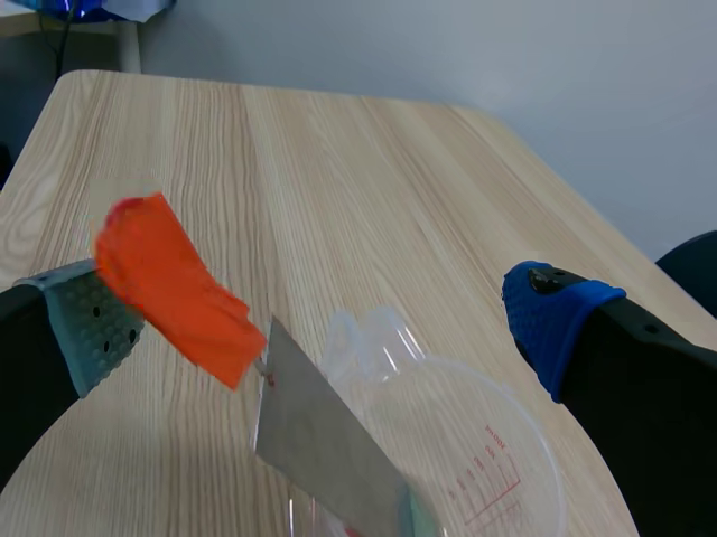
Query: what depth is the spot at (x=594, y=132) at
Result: 65.6 centimetres.
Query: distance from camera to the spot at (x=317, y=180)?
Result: 43.9 centimetres.
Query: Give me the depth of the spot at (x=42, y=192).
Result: 34.3 centimetres.
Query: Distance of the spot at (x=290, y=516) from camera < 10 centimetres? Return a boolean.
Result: False
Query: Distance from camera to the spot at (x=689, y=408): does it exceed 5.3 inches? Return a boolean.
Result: False
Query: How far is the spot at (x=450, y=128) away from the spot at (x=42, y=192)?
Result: 48.2 centimetres.
